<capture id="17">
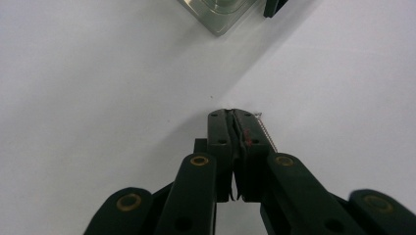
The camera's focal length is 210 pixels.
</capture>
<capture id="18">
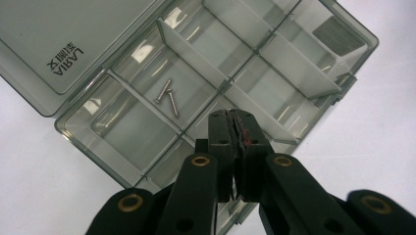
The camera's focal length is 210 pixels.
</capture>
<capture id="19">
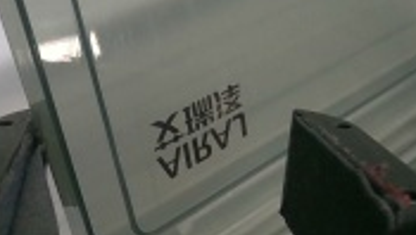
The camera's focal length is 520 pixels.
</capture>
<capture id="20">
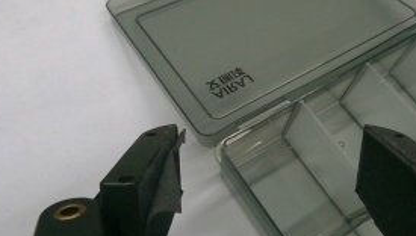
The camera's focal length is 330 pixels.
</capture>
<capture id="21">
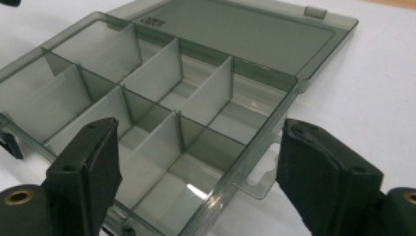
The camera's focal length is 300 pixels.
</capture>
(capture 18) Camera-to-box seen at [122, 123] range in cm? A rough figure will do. Close to 18 centimeters.
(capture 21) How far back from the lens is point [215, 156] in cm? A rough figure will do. Looks like 19 centimeters.
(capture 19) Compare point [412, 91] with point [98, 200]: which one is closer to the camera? Point [98, 200] is the nearer one.
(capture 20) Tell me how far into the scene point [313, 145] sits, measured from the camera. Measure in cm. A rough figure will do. Approximately 17 centimeters.
